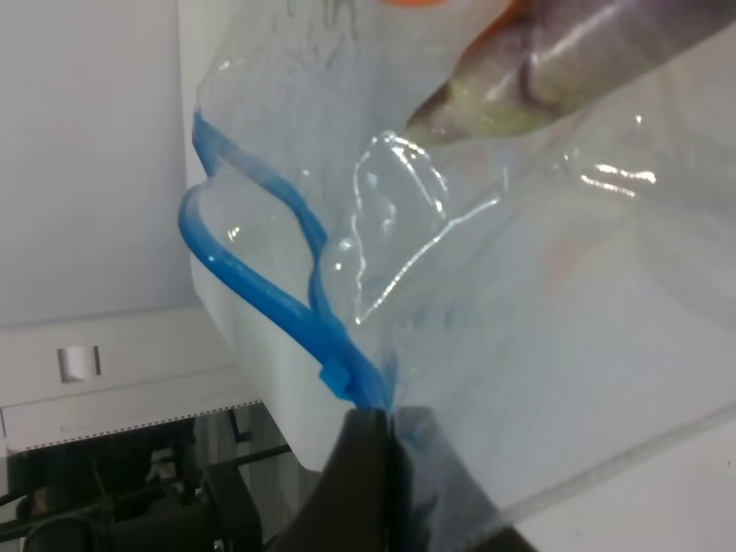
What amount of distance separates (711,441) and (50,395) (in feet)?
4.257

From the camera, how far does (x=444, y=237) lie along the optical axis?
1.049ft

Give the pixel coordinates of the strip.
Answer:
(247, 277)

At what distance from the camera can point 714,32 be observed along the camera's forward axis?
202 mm

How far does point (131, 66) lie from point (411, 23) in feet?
1.657

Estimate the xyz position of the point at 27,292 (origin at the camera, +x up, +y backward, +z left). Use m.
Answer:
(-0.014, -0.821, 0.398)

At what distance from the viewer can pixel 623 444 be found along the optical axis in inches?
9.50

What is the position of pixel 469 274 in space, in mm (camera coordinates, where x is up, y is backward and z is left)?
(3, -305, -46)

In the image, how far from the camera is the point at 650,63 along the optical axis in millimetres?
221

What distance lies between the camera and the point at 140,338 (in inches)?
52.18

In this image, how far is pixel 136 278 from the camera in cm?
86.9

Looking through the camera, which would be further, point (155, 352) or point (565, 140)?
point (155, 352)

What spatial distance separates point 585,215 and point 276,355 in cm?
35.6

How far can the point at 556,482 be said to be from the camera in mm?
269

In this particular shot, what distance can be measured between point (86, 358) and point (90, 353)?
0.012 m

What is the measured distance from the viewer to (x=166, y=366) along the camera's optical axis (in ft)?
4.558

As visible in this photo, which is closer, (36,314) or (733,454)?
(733,454)

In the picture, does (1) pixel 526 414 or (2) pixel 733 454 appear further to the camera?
(1) pixel 526 414
